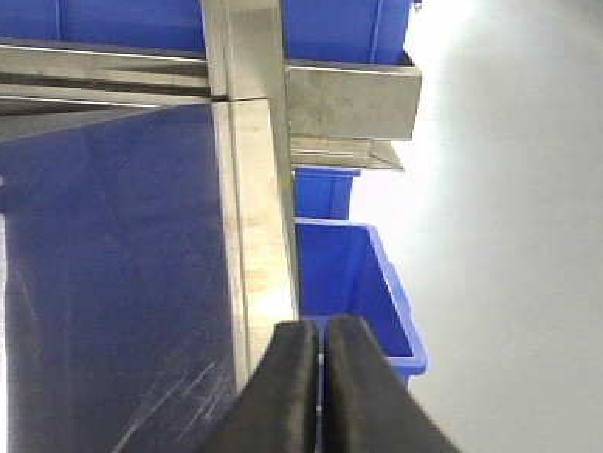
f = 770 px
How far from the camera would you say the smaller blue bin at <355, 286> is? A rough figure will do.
131 cm.
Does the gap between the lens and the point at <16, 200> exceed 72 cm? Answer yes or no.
No.
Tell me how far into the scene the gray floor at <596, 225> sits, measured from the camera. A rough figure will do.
193 cm.
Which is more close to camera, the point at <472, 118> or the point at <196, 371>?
The point at <196, 371>.
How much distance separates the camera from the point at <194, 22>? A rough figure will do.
71 cm.
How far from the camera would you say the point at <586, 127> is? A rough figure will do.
244 cm.
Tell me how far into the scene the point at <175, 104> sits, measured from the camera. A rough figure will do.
66 cm.
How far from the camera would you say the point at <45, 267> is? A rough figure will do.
44 cm.
